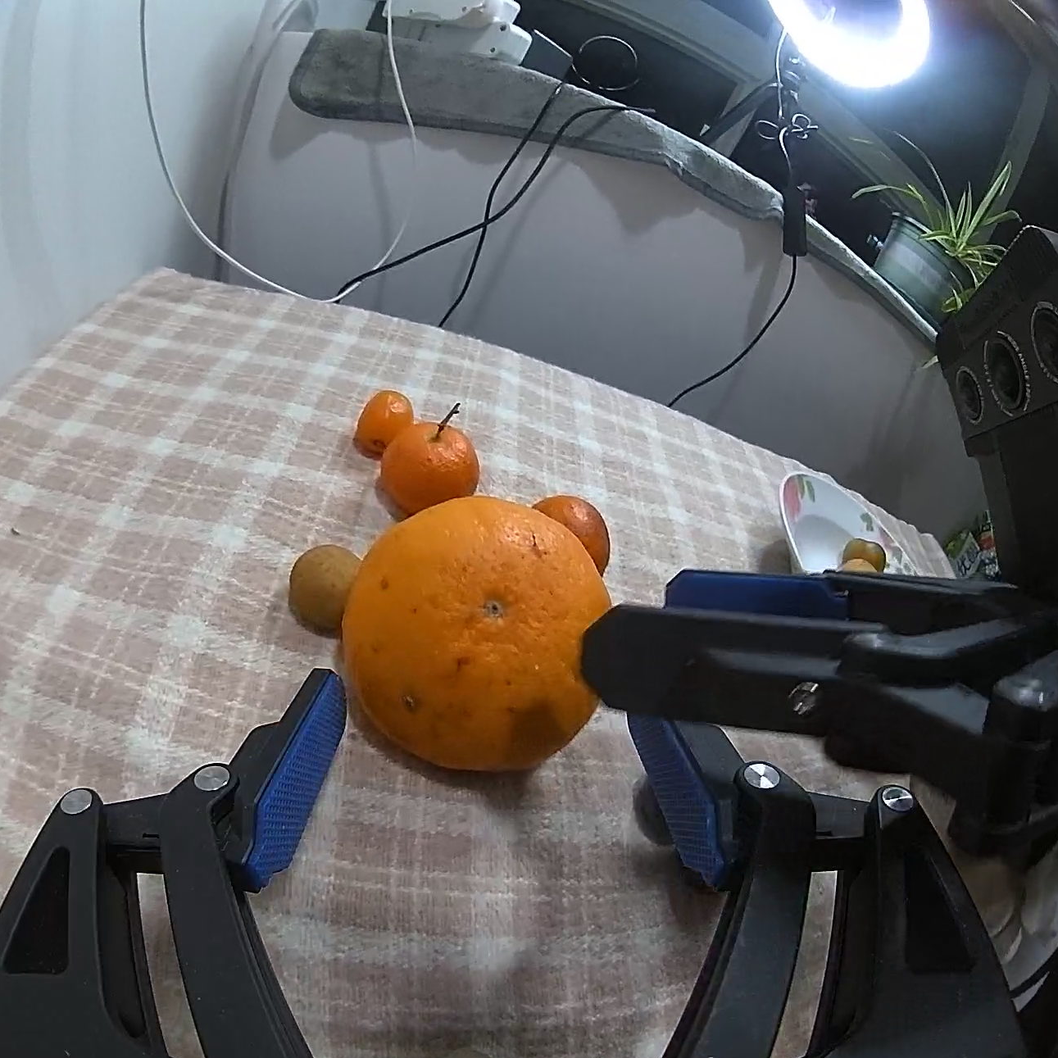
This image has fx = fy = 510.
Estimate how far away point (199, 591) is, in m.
0.140
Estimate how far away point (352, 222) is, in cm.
36.3
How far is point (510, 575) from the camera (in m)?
0.115
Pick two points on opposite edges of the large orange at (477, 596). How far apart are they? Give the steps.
Actual size ≈ 6.8 cm
Endpoints: (456, 768), (490, 498)
Apparent size = √((490 - 456)² + (768 - 498)²) = 272 px
